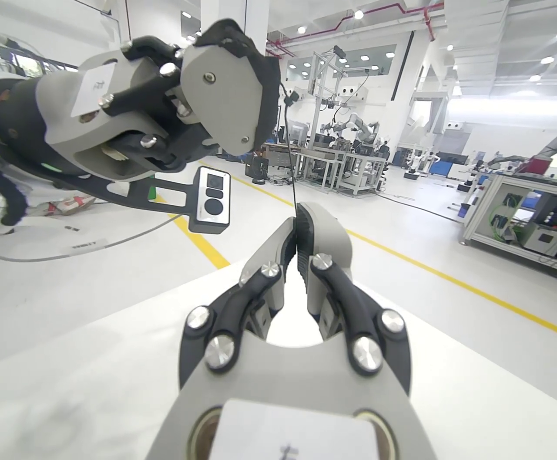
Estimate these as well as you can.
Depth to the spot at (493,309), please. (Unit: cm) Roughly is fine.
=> Approximately 149 centimeters
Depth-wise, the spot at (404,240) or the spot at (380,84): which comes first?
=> The spot at (404,240)
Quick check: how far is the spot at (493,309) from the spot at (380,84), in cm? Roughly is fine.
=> Approximately 640 centimeters
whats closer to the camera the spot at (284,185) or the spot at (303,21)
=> The spot at (284,185)
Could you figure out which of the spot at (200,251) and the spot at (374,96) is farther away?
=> The spot at (374,96)
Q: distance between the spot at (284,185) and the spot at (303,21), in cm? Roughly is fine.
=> Approximately 473 centimeters
